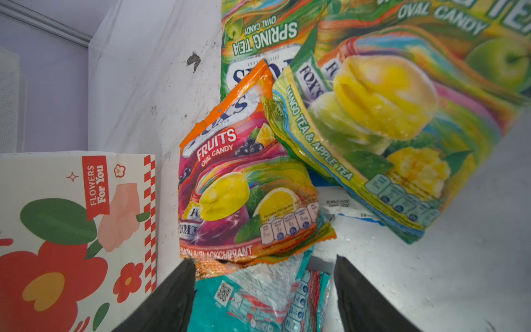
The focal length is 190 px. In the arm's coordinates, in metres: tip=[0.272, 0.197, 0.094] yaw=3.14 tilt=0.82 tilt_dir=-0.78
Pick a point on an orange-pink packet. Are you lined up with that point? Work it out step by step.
Orange-pink packet: pixel (244, 187)
Going straight down, the gripper lands at: (285, 250)
Gap right in the picture ~ -0.032 m
Gap up in the picture ~ 0.035 m
Picture right, in the arm's axes = (cos(yaw), sin(yaw)) = (cos(3.14), sin(3.14)) = (-1.000, 0.002)
Picture up, in the arm's axes = (-sin(yaw), cos(yaw)) = (-0.002, -1.000)
Move = gap right * picture right + gap up * picture up = -0.032 * (-1.000, 0.002) + 0.035 * (-0.002, -1.000) = (0.032, -0.035) m
Target = tip + move = (0.272, 0.197) + (0.032, -0.035) = (0.304, 0.162) m
Distance to move = sqrt(0.032**2 + (-0.035)**2) = 0.047 m
Lined up (within 0.02 m)? 0.047 >= 0.02, so no
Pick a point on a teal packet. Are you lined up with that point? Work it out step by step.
Teal packet: pixel (252, 301)
Going straight down, the gripper lands at: (285, 250)
Gap right in the picture ~ -0.026 m
Gap up in the picture ~ -0.037 m
Picture right, in the arm's axes = (cos(yaw), sin(yaw)) = (cos(3.14), sin(3.14)) = (-1.000, 0.002)
Picture up, in the arm's axes = (-sin(yaw), cos(yaw)) = (-0.002, -1.000)
Move = gap right * picture right + gap up * picture up = -0.026 * (-1.000, 0.002) + (-0.037) * (-0.002, -1.000) = (0.026, 0.037) m
Target = tip + move = (0.272, 0.197) + (0.026, 0.037) = (0.298, 0.234) m
Distance to move = sqrt(0.026**2 + 0.037**2) = 0.045 m
Lined up (within 0.02 m)? 0.045 >= 0.02, so no
